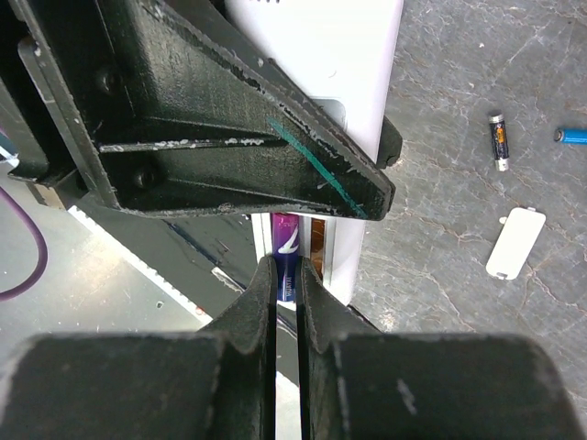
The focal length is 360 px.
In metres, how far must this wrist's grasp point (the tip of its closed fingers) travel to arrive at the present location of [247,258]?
0.197

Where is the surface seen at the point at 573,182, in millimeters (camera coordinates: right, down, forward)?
(217, -29, 272)

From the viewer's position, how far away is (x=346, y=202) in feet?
0.336

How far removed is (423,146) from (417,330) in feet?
0.580

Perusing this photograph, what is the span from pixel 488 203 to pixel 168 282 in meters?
0.306

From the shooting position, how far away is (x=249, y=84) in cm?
8.2

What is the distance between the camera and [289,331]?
1.186 feet

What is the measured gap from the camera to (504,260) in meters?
0.297

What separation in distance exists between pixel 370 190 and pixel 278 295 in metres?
0.068

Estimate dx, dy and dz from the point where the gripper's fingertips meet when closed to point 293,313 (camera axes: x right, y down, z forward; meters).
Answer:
(0.003, 0.074, 0.207)

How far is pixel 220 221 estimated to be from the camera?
331 millimetres

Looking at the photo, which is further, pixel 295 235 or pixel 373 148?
pixel 295 235

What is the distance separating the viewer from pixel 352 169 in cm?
9.5

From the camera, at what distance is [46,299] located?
400 millimetres

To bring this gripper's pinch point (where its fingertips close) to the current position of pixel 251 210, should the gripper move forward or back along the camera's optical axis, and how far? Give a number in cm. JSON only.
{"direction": "back", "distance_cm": 4.1}

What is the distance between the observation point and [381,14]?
81mm

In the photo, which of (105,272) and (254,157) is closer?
(254,157)

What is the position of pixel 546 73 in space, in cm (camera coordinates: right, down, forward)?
(17.8, -10.3, 24.9)

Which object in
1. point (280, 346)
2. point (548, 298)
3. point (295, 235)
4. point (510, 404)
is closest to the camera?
point (510, 404)

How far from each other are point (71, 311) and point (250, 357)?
430 mm

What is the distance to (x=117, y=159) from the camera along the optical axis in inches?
3.91

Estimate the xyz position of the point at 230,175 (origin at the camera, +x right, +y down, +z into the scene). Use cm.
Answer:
(-1.8, -1.4, 10.8)

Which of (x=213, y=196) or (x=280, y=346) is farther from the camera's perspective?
(x=280, y=346)

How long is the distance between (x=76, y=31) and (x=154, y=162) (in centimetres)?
4.0

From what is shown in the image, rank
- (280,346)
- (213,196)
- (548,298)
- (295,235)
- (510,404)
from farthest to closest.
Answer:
(280,346) → (548,298) → (295,235) → (213,196) → (510,404)

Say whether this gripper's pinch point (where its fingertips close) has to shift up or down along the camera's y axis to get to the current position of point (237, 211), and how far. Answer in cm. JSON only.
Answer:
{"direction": "up", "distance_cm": 2.1}

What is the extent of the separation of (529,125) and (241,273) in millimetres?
269
